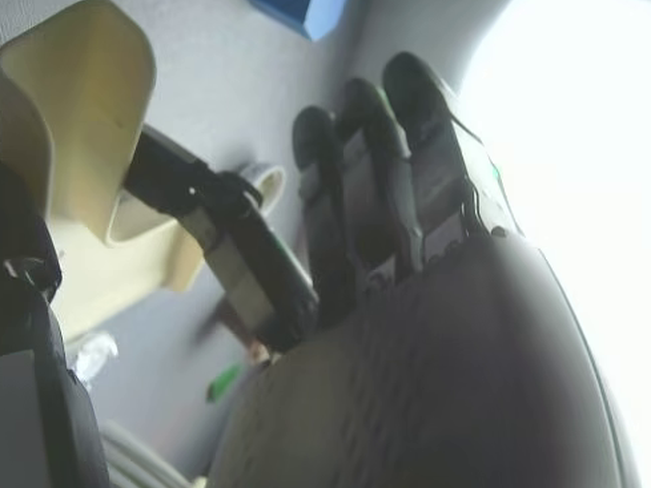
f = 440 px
> is the spot at pixel (534, 133) further away than 0.2m from cam
Yes.
> is the spot at pixel (177, 339) further away than 0.2m from cam
Yes.
> is the spot at pixel (288, 53) further away than 0.1m from cam
Yes.
> is the spot at pixel (321, 7) further away than 0.3m from cam
No.
> is the spot at pixel (296, 95) further away than 0.13m from cam
Yes.
